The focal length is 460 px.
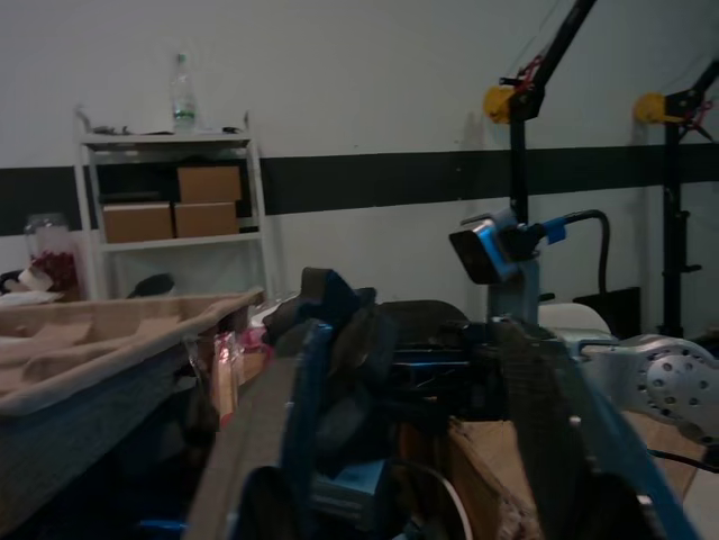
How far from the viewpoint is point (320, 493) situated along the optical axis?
8.42 inches

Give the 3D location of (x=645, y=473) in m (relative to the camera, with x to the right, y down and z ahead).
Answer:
(0.039, 0.029, 0.065)

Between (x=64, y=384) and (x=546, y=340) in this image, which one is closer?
(x=546, y=340)

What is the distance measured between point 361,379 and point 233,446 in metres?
0.157

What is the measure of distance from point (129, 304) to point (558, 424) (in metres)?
0.434

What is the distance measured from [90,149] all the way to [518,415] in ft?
5.526

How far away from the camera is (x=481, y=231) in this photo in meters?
0.291

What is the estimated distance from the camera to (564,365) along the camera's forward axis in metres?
0.081

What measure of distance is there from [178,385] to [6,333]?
25.8cm

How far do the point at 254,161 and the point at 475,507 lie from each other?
4.924 feet

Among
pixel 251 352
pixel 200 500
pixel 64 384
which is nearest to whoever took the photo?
pixel 200 500

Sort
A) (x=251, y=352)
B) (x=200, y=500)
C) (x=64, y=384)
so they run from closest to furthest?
(x=200, y=500)
(x=64, y=384)
(x=251, y=352)

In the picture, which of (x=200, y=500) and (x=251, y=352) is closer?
(x=200, y=500)

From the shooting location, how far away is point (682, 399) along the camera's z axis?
309mm

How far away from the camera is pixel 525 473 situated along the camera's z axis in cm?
8.9

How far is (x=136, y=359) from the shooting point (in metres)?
0.247

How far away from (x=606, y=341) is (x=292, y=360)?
314 mm

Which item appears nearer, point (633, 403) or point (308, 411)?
point (308, 411)

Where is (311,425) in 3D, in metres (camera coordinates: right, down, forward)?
(-0.010, 0.029, 0.082)

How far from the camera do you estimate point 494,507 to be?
0.198 metres

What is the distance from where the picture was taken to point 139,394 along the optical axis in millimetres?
253

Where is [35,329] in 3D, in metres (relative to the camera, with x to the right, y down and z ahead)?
(-0.315, 0.060, 0.430)

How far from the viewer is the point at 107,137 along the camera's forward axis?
138.9cm
